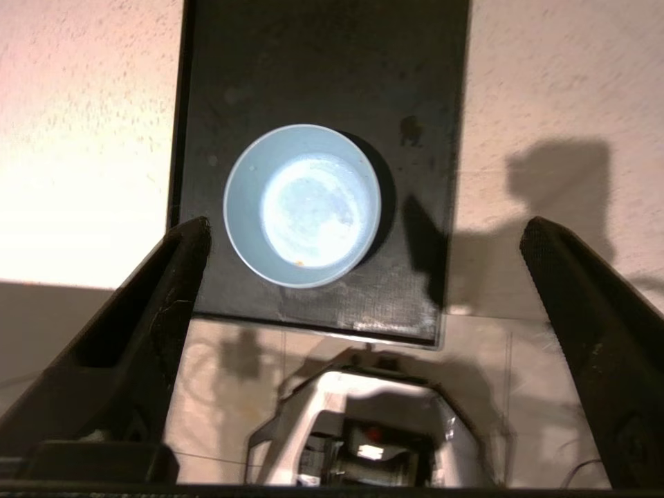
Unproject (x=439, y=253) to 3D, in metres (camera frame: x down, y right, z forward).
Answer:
(0.004, 0.087, 0.357)

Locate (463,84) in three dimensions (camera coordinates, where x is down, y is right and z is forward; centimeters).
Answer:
(-13.4, 10.7, 36.2)

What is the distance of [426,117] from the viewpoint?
363 mm

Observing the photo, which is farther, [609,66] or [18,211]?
[18,211]

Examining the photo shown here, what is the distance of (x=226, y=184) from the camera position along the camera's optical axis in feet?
1.308

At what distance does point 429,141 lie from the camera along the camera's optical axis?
0.362m

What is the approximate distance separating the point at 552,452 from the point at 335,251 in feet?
3.125

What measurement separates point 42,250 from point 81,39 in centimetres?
22.0

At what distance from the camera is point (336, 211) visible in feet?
1.231

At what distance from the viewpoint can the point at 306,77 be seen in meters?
0.386

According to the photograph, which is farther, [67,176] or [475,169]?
[67,176]

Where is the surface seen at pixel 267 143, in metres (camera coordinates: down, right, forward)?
(-0.085, -0.052, 0.359)

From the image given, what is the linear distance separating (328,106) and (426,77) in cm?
8.4

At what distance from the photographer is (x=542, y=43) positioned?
1.145 feet

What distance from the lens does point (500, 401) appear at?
104.7 cm

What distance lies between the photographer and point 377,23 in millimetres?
372

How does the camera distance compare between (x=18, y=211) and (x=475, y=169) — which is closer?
(x=475, y=169)

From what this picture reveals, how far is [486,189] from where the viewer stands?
13.96 inches

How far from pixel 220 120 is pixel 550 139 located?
0.280 metres

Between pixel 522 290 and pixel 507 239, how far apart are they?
0.042 metres

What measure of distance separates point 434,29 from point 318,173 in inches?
5.95
